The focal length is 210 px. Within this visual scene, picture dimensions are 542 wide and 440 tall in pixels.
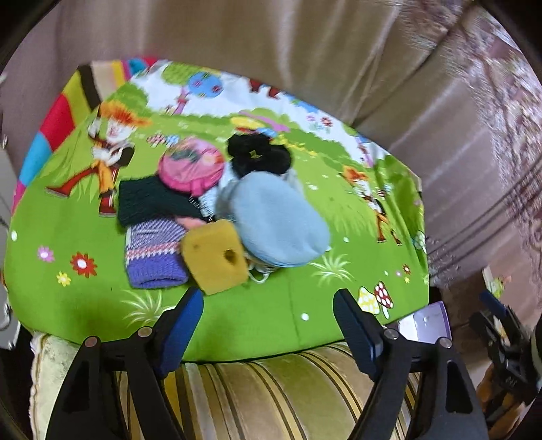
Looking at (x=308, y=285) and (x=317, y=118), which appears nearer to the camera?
(x=308, y=285)

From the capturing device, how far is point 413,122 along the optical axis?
20.17 inches

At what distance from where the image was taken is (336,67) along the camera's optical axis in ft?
1.36

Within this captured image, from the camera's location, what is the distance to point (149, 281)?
0.598ft

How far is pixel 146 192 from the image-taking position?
7.69 inches

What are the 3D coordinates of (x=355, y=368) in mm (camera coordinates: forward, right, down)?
(178, 96, 147)

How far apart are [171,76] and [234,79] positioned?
17.4 centimetres

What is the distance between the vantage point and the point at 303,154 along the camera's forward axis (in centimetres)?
47.6

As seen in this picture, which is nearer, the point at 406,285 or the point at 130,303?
the point at 130,303

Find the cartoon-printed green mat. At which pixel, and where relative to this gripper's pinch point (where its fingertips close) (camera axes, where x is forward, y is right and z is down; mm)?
(237, 315), offset (89, -33, 56)

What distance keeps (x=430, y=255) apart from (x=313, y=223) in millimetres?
1885

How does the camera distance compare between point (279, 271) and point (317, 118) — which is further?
point (317, 118)

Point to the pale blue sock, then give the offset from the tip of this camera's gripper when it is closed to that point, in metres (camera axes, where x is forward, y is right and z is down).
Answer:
[278,220], offset (0.073, 0.011, -0.048)

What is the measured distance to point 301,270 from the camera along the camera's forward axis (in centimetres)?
28.7

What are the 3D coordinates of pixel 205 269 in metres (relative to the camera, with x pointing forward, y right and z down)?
(0.184, -0.057, 0.033)

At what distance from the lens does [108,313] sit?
6.14 inches

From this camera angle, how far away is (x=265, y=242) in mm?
202

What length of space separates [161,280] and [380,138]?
2.622ft

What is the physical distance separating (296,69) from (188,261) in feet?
1.84
